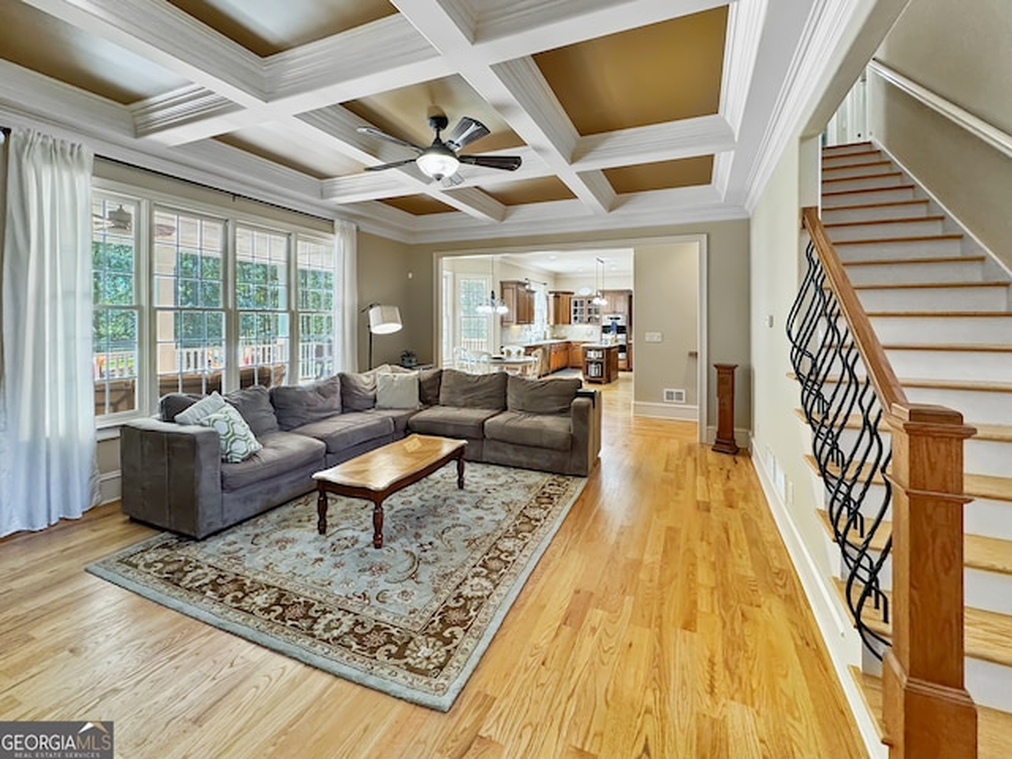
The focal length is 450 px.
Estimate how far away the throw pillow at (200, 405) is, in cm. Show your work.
Endpoints: (179, 424), (222, 396)
Actual span ≈ 38.5 cm
Span in pixels = √((222 − 179)² + (424 − 396)²) = 51 px
Distance = focal length × actual span / span in pixels = 450 × 38.5 / 51 = 339.7 cm
